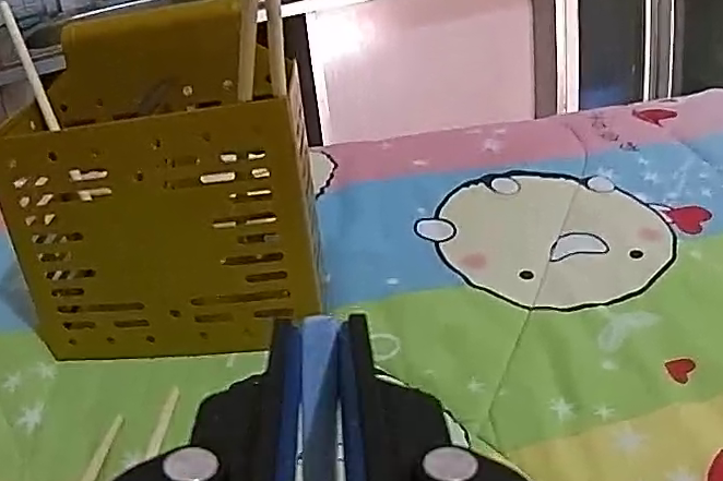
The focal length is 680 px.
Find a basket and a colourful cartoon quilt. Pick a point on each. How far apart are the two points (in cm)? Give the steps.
Basket: pixel (163, 233), depth ≈ 30.9 cm
Colourful cartoon quilt: pixel (691, 302), depth ≈ 29.2 cm
Difference in the image plane ≈ 26.1 cm
Depth difference = 30.9 - 29.2 = 1.7 cm
Total distance = sqrt(difference in the image plane^2 + depth difference^2) = sqrt(26.1^2 + 1.7^2) = 26.2 cm
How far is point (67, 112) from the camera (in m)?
0.362
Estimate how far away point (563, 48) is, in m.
1.439
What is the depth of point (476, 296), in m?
0.338
